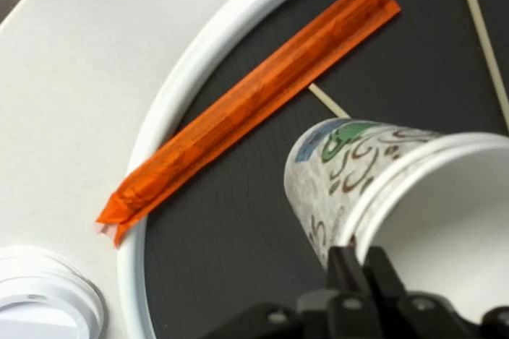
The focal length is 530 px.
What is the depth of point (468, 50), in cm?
30.9
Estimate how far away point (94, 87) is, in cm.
32.1
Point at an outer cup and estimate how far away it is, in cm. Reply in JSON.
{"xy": [468, 202], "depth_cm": 22.0}
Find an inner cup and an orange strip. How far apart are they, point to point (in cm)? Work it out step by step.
Inner cup: at (481, 228), depth ≈ 22.2 cm
Orange strip: at (365, 8), depth ≈ 29.2 cm
Gap in the image plane ≈ 12.6 cm
Depth gap = 29.2 - 22.2 = 7.0 cm
Straight-line distance = √(gap in the image plane² + depth gap²) = √(12.6² + 7.0²) = 14.4 cm
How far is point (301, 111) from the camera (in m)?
0.32
